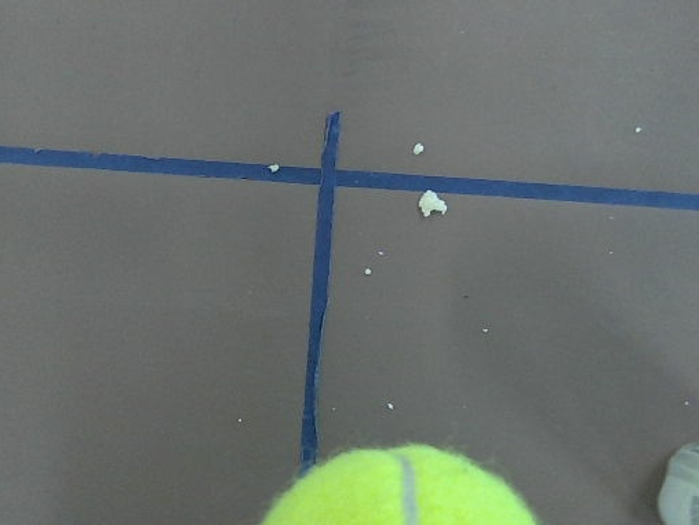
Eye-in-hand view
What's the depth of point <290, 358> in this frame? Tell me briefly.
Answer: It's 36.2 centimeters away.
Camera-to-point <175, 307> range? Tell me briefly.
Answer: Depth: 36.1 centimeters.
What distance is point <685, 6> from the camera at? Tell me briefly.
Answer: Approximately 40.2 centimeters.
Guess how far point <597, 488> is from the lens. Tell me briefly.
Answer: Maybe 36.4 centimeters.
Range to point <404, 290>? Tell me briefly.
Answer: I'd say 37.0 centimeters.
